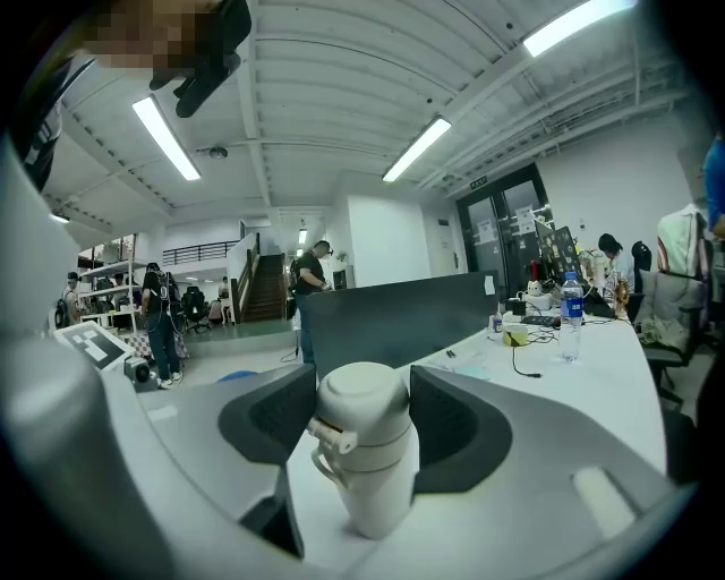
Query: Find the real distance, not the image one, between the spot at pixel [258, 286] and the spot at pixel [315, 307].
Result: Approximately 6.7 metres
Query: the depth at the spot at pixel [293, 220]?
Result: Approximately 4.1 metres
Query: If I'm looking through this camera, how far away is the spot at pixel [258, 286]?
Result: Approximately 5.9 metres
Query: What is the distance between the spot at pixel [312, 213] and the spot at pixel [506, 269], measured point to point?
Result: Approximately 4.4 metres
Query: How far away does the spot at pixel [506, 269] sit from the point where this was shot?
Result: Approximately 2.7 metres
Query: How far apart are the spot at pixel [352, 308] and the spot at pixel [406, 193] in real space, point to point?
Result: Approximately 3.1 metres
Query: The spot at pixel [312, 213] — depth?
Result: Approximately 3.9 metres
